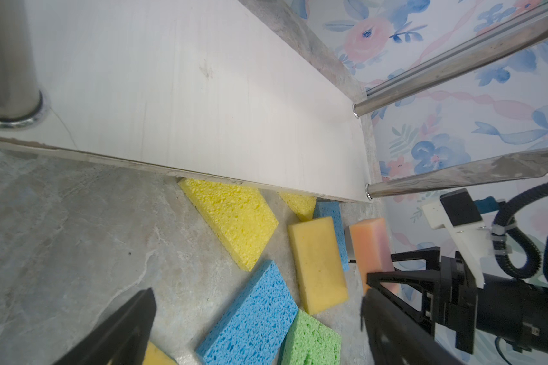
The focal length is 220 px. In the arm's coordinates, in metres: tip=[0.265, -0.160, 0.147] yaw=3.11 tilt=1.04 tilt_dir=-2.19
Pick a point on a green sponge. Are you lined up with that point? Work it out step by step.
Green sponge: pixel (311, 345)
Going straight down, the gripper lands at: (152, 276)
Error right in the image: about 0.207 m
Error up in the image: about -0.090 m
Image right, in the arm's axes = (cos(yaw), sin(yaw)) = (cos(3.11), sin(3.11)) = (-1.000, 0.032)
Image up, in the arm's axes = (-sin(yaw), cos(yaw)) = (-0.032, -1.000)
Move = error right * image right + error up * image up = 0.207 * (-1.000, 0.032) + (-0.090) * (-0.032, -1.000) = (-0.204, 0.097) m
Target = tip + move = (0.265, -0.160) + (-0.204, 0.097) = (0.061, -0.063) m
Distance to move = sqrt((-0.204)^2 + 0.097^2) = 0.226 m
Lined up (within 0.02 m)? 0.226 >= 0.02, so no
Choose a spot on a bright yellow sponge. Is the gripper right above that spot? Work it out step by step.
Bright yellow sponge: pixel (233, 208)
Going straight down, the gripper lands at: (152, 276)
Error right in the image: about 0.073 m
Error up in the image: about 0.062 m
Image right, in the arm's axes = (cos(yaw), sin(yaw)) = (cos(3.11), sin(3.11)) = (-1.000, 0.032)
Image up, in the arm's axes = (-sin(yaw), cos(yaw)) = (-0.032, -1.000)
Move = error right * image right + error up * image up = 0.073 * (-1.000, 0.032) + 0.062 * (-0.032, -1.000) = (-0.075, -0.060) m
Target = tip + move = (0.265, -0.160) + (-0.075, -0.060) = (0.190, -0.220) m
Distance to move = sqrt((-0.075)^2 + (-0.060)^2) = 0.096 m
Lined up (within 0.02 m)? 0.096 >= 0.02, so no
